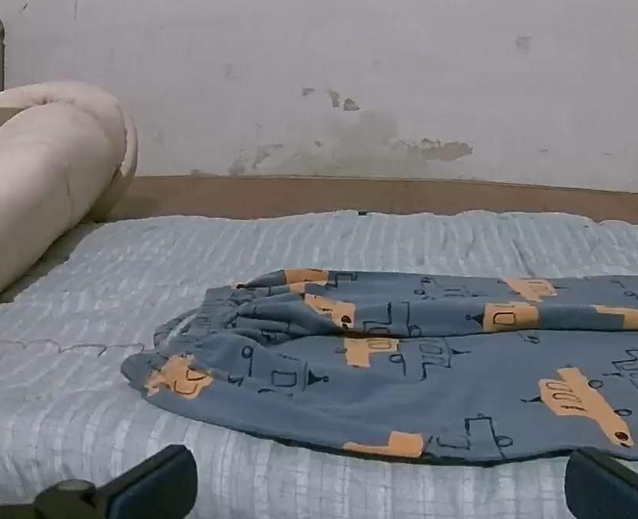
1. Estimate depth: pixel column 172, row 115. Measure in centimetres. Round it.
170
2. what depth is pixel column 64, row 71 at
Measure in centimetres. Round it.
171
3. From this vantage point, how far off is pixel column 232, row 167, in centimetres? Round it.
172
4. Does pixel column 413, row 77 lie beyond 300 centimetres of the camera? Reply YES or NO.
NO
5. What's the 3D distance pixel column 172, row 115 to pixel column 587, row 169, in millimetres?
1255
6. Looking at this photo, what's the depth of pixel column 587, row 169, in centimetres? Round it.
156
